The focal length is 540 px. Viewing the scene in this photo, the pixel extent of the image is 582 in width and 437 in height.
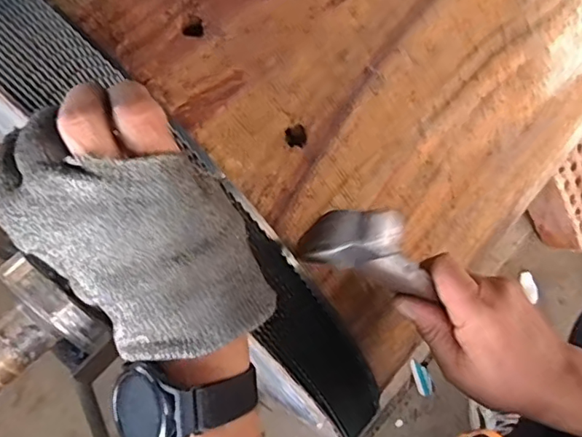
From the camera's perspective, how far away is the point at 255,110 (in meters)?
0.359

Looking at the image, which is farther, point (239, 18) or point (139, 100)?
point (239, 18)

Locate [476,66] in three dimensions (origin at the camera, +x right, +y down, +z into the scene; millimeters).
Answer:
(153, -124, 433)

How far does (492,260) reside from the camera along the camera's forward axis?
99.8 cm

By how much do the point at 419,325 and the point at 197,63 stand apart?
222 mm

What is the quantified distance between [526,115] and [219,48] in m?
0.292

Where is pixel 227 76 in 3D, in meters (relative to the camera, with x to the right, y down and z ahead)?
(-0.039, -0.090, 0.356)

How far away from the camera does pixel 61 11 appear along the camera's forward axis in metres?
0.349

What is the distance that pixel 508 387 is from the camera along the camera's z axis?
1.098 ft

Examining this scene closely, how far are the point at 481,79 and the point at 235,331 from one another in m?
0.299

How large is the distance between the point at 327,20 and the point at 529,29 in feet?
0.659

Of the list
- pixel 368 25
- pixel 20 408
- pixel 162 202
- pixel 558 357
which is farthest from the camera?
pixel 20 408

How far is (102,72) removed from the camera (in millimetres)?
332

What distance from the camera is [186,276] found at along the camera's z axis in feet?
0.869

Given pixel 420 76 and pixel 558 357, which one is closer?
pixel 558 357

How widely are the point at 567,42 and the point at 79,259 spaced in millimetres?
472

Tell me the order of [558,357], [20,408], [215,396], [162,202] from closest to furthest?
[162,202] → [215,396] → [558,357] → [20,408]

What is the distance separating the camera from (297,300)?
37.2cm

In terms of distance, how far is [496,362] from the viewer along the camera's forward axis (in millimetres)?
332

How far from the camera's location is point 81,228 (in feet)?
0.828

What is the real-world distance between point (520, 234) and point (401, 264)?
0.793 metres

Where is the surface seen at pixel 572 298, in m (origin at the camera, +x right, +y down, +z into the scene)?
(0.518, 0.146, 0.934)
